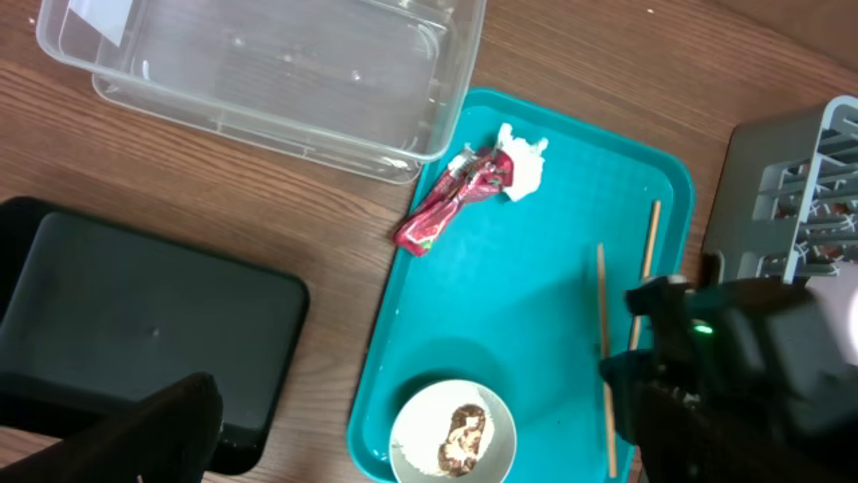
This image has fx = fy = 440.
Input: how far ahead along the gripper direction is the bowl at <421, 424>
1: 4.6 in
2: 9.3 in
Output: 2
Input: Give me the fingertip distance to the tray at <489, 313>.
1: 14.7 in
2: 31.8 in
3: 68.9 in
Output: 1
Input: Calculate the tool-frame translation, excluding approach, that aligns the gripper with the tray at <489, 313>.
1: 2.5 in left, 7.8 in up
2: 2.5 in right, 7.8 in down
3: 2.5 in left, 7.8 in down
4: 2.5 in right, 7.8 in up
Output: 2
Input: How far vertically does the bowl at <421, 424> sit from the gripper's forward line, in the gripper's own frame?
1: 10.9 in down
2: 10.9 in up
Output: 1
